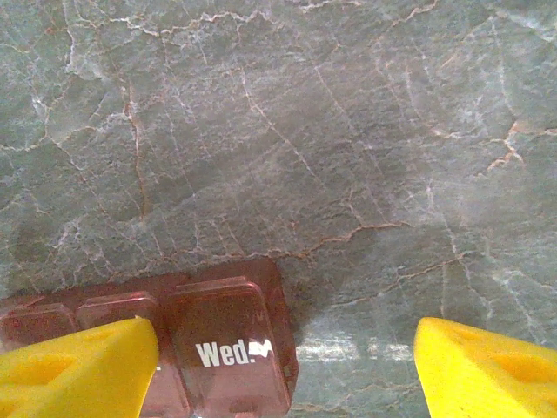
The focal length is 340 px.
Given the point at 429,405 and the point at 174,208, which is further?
the point at 174,208

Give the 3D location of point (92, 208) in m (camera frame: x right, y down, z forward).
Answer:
(-0.064, 0.001, 0.115)

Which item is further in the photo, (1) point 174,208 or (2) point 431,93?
(1) point 174,208

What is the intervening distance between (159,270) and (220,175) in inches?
1.56

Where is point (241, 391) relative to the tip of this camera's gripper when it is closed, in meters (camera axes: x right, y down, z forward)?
(-0.012, 0.017, 0.002)

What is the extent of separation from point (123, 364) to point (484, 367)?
3.01 inches

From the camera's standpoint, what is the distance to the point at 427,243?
9.6 centimetres

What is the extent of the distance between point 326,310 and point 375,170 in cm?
4.5

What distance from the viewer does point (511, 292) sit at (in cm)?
9.4

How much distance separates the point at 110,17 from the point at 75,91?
25 millimetres

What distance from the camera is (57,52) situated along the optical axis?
10.7cm

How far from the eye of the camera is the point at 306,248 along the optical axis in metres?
0.103

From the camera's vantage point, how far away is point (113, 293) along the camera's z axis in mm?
101

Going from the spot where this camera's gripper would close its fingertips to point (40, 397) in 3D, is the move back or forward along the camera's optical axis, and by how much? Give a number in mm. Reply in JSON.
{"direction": "back", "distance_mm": 37}

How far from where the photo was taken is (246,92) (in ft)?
0.321

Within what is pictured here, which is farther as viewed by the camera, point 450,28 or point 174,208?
point 174,208

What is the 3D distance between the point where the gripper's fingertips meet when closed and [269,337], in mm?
5

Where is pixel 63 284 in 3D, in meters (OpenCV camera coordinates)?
(-0.080, 0.029, 0.123)

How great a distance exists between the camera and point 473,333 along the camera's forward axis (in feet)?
0.261

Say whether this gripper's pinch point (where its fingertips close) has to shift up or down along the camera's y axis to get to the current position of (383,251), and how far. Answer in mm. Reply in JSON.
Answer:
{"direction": "up", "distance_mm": 22}

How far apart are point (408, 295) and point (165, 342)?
7.1cm

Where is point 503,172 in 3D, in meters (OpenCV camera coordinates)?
(0.058, -0.009, 0.089)

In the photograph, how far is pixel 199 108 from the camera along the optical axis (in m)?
0.102

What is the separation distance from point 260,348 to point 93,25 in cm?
10.8

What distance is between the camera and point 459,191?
0.092 metres
